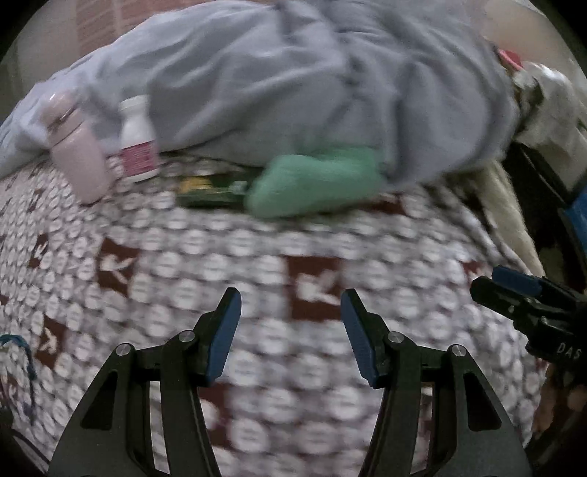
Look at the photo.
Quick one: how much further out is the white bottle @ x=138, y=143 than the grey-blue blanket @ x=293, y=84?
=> approx. 4.3 cm
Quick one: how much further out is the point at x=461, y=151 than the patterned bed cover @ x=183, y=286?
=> approx. 2.6 cm
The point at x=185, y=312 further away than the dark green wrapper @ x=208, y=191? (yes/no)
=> no
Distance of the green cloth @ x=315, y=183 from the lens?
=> approx. 19.4 cm
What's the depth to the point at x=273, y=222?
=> approx. 21.5 cm
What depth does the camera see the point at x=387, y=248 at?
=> approx. 20.4 cm
